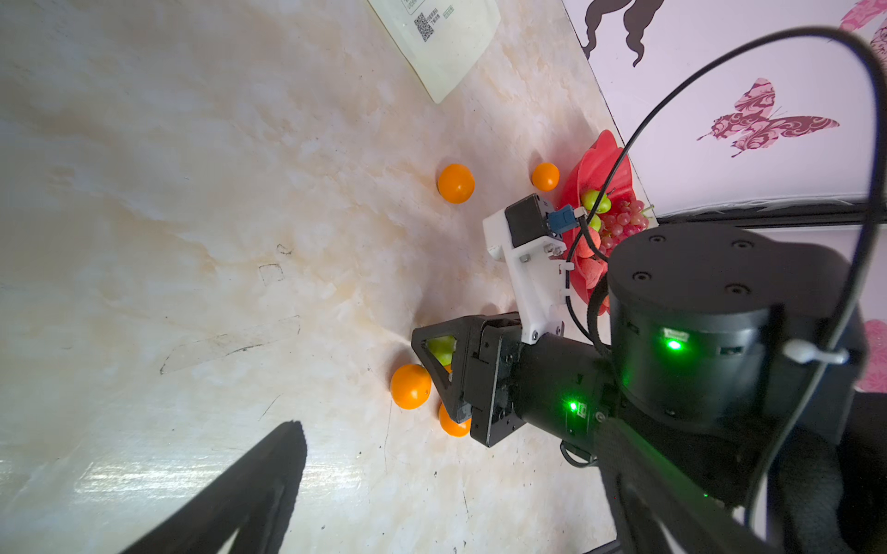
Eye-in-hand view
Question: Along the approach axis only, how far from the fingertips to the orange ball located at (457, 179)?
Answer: 21 cm or so.

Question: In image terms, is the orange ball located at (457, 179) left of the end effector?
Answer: no

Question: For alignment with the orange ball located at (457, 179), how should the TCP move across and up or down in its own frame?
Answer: Move the gripper 1 cm right and 3 cm up.

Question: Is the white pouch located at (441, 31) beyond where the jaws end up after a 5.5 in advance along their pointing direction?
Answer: yes

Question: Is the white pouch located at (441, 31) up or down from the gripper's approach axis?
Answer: In the tool frame, pointing straight at the white pouch located at (441, 31) requires the gripper to move up.

